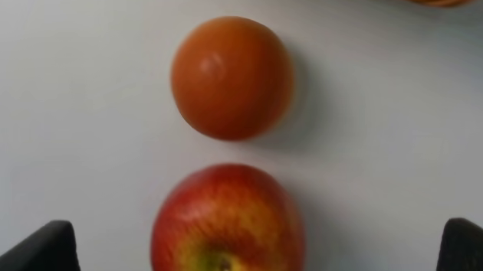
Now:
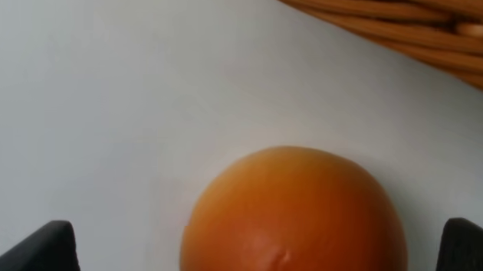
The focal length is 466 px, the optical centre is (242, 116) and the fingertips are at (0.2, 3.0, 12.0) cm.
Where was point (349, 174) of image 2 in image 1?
[257, 28]
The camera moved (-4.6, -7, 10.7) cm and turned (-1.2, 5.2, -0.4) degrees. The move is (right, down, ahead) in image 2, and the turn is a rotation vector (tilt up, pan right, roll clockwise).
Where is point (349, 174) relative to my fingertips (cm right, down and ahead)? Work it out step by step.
Match in image 1: (257, 28)
Lens distortion: small
Corrected for the turn = (257, 28) rotated by (1.2, -5.2, 0.4) degrees = (215, 18)
Disparity in y = 18 - 174 = -156 px
Pixels from centre = 18 - 116 = -98 px
Depth = (focal length * move down - pixels from centre * move ahead) / disparity = (466 * (-7) - (-98) * 10.7) / (-156) = (-3262 - (-1048.6)) / (-156) = -2213.4 / (-156) = 14.2 cm
Right of the camera = (x - centre x) * depth / focal length = (349 - 242) * 14.2 / 466 = 3.3 cm
Down from the camera = (y - centre y) * depth / focal length = (174 - 116) * 14.2 / 466 = 1.8 cm
Offset = (right, down, depth) - fingertips = (3.3, 1.8, 14.2) - (0.2, 3.0, 12.0) = (3.1, -1.2, 2.2) cm
Between the fingers? no
